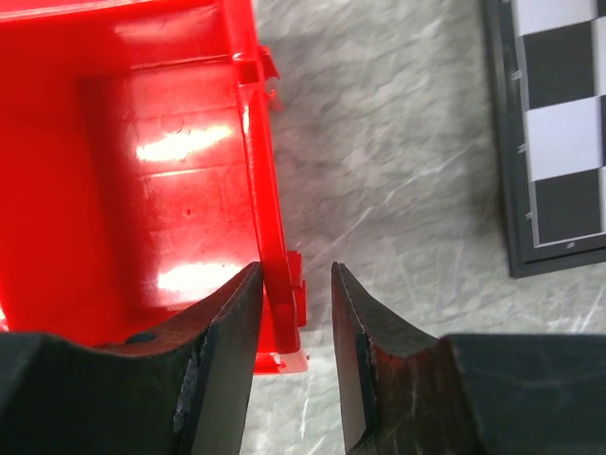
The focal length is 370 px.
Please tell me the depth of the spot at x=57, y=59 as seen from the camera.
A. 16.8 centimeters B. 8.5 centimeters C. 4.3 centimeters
A.

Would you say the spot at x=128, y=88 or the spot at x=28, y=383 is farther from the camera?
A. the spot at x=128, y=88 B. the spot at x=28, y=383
A.

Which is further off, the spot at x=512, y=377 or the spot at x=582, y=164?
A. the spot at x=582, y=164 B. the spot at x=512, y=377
A.

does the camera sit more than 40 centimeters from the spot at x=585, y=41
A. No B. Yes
A.

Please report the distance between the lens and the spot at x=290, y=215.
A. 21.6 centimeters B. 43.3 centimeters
A.

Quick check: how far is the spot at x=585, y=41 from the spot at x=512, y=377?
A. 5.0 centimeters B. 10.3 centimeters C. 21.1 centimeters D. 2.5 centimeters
C.

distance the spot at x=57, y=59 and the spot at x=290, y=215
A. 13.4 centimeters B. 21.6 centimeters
A.

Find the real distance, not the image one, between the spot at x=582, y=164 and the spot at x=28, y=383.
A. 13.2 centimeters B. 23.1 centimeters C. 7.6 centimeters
B.

